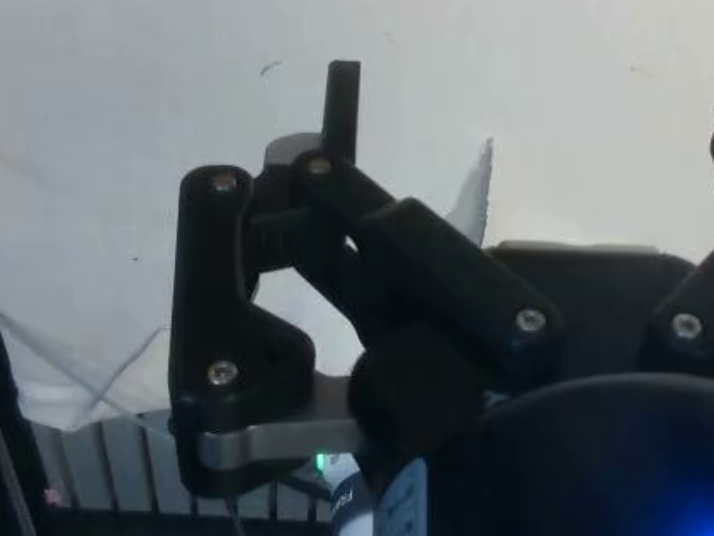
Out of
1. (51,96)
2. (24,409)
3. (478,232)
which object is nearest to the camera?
(51,96)

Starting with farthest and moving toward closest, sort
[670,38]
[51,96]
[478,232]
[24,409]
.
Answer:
[24,409], [478,232], [51,96], [670,38]

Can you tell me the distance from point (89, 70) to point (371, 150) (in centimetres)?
18.8

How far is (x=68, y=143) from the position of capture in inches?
27.89

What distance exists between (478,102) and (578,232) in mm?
137

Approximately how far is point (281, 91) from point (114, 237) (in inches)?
7.60

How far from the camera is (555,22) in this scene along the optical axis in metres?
0.613

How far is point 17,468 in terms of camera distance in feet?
3.365

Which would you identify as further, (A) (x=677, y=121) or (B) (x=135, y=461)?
(B) (x=135, y=461)

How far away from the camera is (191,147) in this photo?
2.310 feet

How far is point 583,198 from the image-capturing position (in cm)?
71.3

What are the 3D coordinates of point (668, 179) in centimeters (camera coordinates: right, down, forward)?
(21.2, -6.0, 69.6)

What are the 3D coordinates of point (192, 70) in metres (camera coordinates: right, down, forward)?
(-0.104, -0.125, 0.656)

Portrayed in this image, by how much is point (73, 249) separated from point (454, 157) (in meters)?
0.300

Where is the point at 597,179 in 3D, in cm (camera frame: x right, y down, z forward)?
(16.4, -6.0, 70.1)

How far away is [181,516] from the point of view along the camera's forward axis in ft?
3.570

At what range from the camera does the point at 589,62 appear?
2.072 feet

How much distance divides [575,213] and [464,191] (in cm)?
8.2

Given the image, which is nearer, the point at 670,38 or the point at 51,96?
the point at 670,38

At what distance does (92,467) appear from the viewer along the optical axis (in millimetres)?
1013

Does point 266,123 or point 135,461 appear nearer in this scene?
point 266,123

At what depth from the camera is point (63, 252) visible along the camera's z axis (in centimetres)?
78.9

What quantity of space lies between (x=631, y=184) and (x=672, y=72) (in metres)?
0.094
